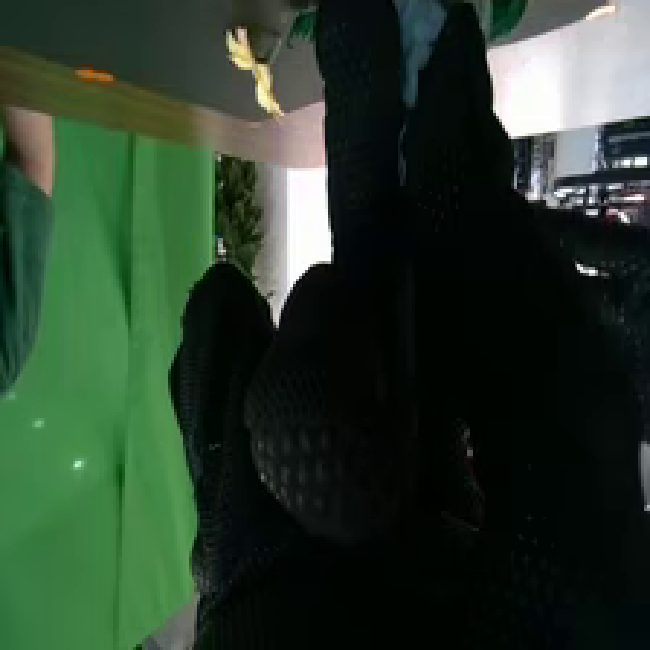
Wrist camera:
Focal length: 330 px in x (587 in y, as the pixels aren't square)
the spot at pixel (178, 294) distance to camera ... 106.4 centimetres
